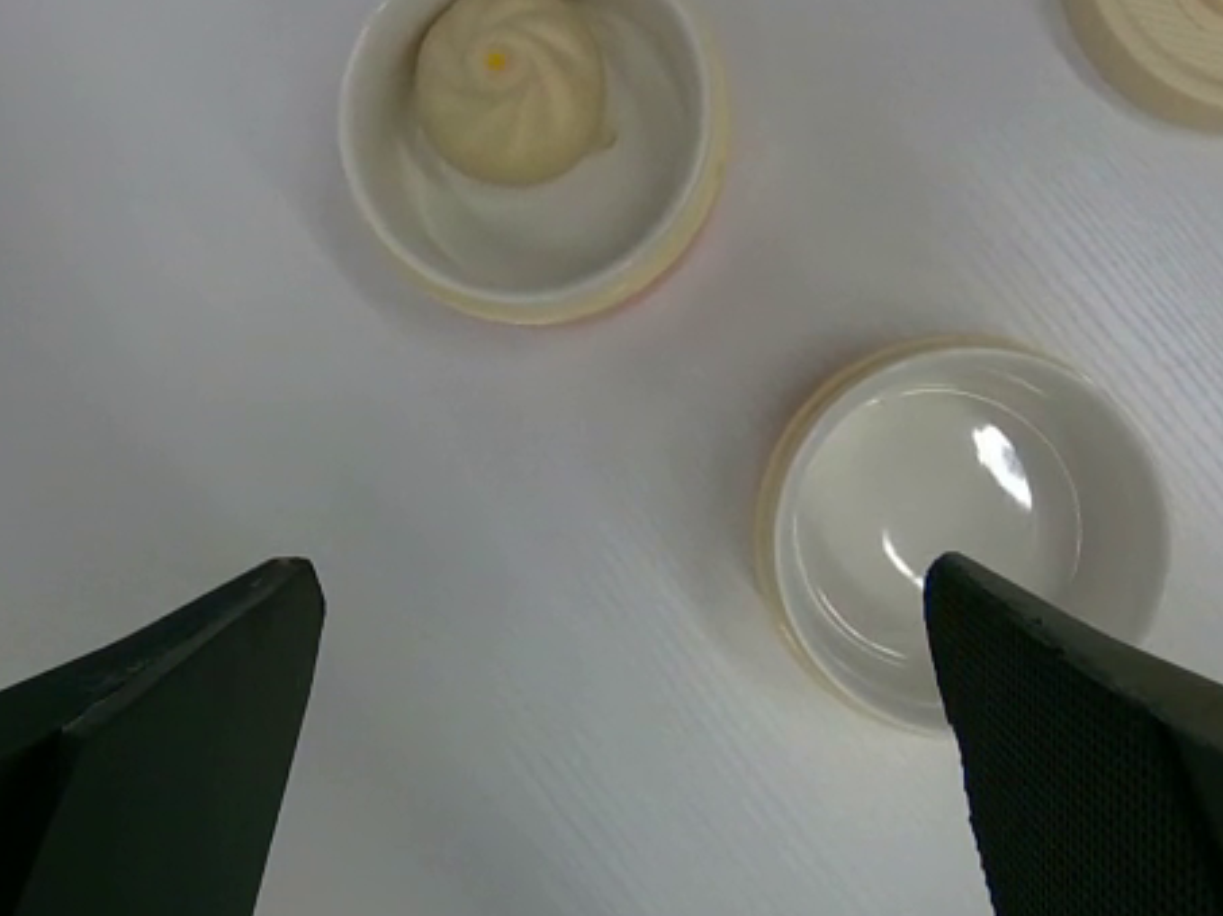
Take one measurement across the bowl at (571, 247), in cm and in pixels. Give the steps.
Real span ≈ 10.8 cm
Edges: (385, 245), (685, 5)
Span in the image = √((685 - 385)² + (245 - 5)²) = 384 px
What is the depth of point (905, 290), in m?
0.343
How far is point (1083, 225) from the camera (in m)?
0.337
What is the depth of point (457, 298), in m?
0.314
